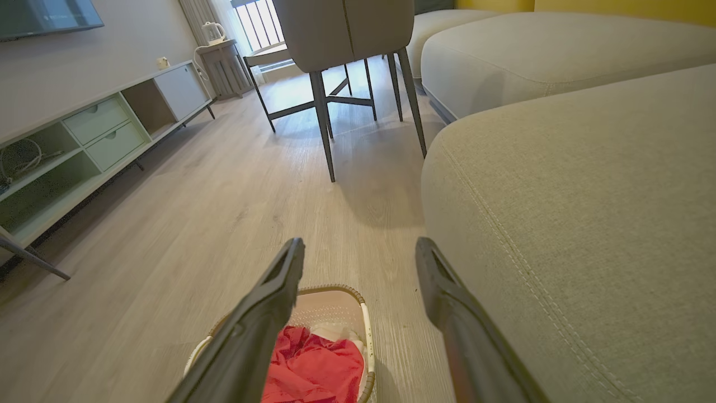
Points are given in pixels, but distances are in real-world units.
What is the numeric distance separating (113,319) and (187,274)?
0.763 ft

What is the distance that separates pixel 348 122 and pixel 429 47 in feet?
1.886

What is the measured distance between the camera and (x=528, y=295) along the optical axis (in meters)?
0.238

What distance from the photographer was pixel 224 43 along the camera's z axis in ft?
9.005

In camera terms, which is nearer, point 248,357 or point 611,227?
point 248,357

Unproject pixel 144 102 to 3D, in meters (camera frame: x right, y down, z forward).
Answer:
(-1.496, -0.676, 1.897)

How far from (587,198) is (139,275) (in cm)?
121.9

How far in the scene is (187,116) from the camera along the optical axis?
6.874 ft

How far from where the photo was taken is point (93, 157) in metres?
1.347

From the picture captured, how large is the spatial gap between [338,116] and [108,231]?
4.445ft

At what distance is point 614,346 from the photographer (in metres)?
0.181

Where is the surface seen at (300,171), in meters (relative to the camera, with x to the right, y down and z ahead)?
(-0.259, -0.126, 1.273)

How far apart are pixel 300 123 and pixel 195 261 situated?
1.174 metres

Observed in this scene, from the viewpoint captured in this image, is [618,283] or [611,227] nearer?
[618,283]

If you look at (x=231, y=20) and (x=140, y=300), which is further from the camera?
(x=231, y=20)

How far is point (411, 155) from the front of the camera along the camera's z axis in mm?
1140

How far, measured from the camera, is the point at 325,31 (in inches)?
33.01

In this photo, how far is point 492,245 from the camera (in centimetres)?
29.3

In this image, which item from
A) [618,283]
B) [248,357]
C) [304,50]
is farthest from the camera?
[304,50]

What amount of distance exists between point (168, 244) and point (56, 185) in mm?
931

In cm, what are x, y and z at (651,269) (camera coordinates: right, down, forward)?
(22.4, 5.4, 19.8)

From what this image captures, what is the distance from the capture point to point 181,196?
1373 mm

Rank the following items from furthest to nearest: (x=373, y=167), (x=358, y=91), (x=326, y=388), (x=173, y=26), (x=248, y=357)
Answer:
(x=173, y=26), (x=358, y=91), (x=373, y=167), (x=326, y=388), (x=248, y=357)
